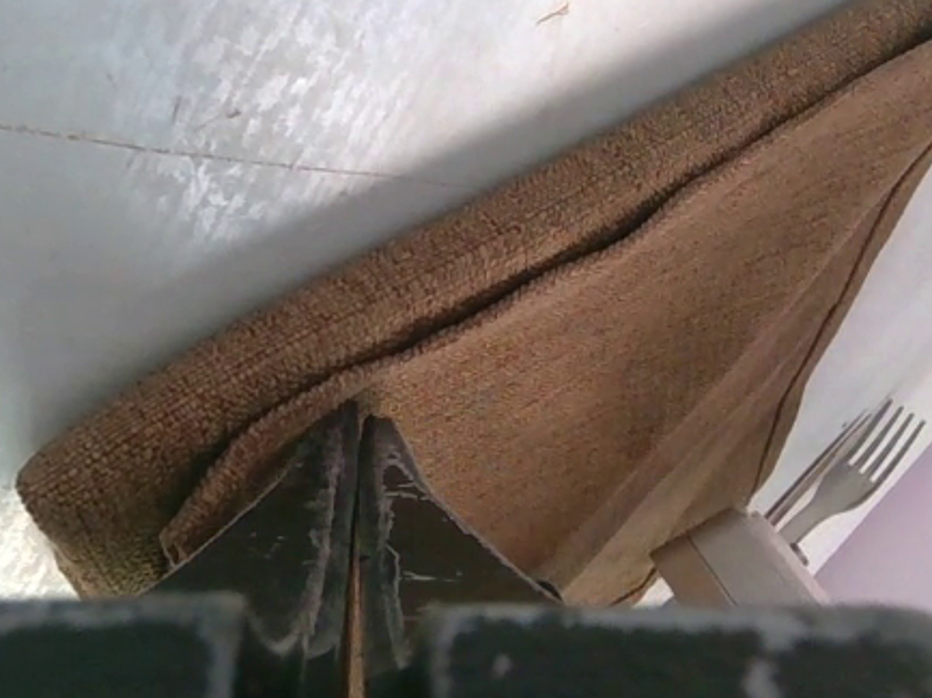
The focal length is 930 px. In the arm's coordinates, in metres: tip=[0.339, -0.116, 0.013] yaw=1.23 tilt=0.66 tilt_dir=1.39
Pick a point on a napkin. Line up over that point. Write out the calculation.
Napkin: pixel (657, 276)
Spot straight below the gripper: (337, 411)
Gap right in the picture ~ 0.062 m
Gap up in the picture ~ 0.005 m
Picture right, in the arm's axes = (cos(yaw), sin(yaw)) = (cos(1.23), sin(1.23)) = (0.334, 0.942)
Picture up, in the arm's axes = (-sin(yaw), cos(yaw)) = (-0.942, 0.334)
Move = gap right * picture right + gap up * picture up = 0.062 * (0.334, 0.942) + 0.005 * (-0.942, 0.334) = (0.016, 0.060) m
Target = tip + move = (0.339, -0.116) + (0.016, 0.060) = (0.355, -0.056) m
Length of the move = sqrt(0.016**2 + 0.060**2) = 0.062 m
Already lined up (within 0.02 m)? 0.062 >= 0.02, so no
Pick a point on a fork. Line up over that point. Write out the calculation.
Fork: pixel (851, 455)
Spot straight below the gripper: (337, 411)
Gap right in the picture ~ 0.333 m
Gap up in the picture ~ -0.285 m
Picture right, in the arm's axes = (cos(yaw), sin(yaw)) = (cos(1.23), sin(1.23)) = (0.334, 0.942)
Picture up, in the arm's axes = (-sin(yaw), cos(yaw)) = (-0.942, 0.334)
Move = gap right * picture right + gap up * picture up = 0.333 * (0.334, 0.942) + (-0.285) * (-0.942, 0.334) = (0.380, 0.218) m
Target = tip + move = (0.339, -0.116) + (0.380, 0.218) = (0.719, 0.102) m
Length of the move = sqrt(0.380**2 + 0.218**2) = 0.438 m
Already lined up (within 0.02 m)? 0.438 >= 0.02, so no
